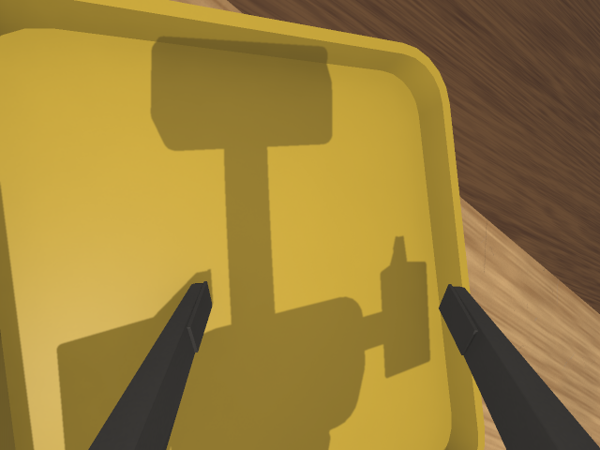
Which sits closer to the camera, the spot at x=570, y=9 or the tray at pixel x=236, y=202, in this frame?
tray at pixel x=236, y=202
is the spot at x=582, y=29 behind the spot at x=268, y=267 depth-wise
Answer yes or no.
yes
does the camera sit more than 30 centimetres from the spot at x=507, y=6
Answer yes or no.
no
Tell me the distance from the viewpoint to the spot at x=96, y=78. Report lengths in cm. A rough figure will do. Digits only.
9
Please compute the straight-line distance between the spot at x=585, y=233 and the tray at pixel x=236, y=202. Report lengths in cm. A rough figure will do. Digits only.
25
Camera-to-spot at x=447, y=137 range, in cm? A rough figure will do. Digits only.
13
how far between the spot at x=447, y=137 and the spot at x=96, y=78
Report lengths in cm. A rough figure will do. Digits only.
13
Tell me the distance from the viewpoint to the spot at x=585, y=233. Report lengths in cm. A rough figure will do. Digits only.
21
